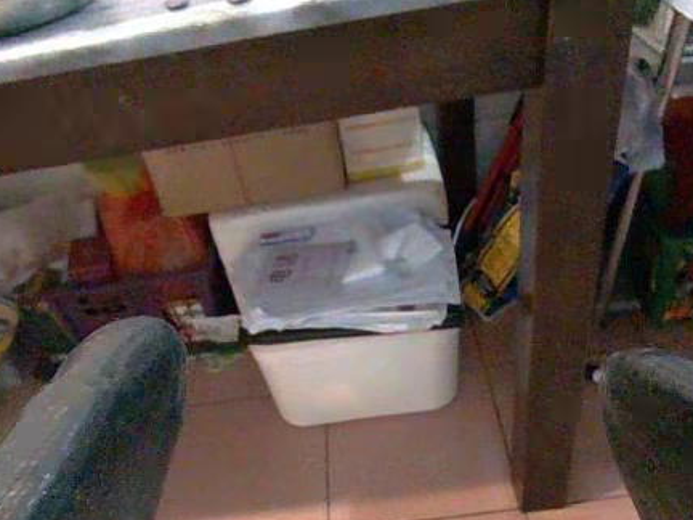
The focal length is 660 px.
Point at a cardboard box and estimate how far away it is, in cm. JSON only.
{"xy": [279, 166], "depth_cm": 102.3}
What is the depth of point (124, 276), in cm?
114.8
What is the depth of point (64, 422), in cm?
6.9
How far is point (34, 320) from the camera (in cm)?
117.2
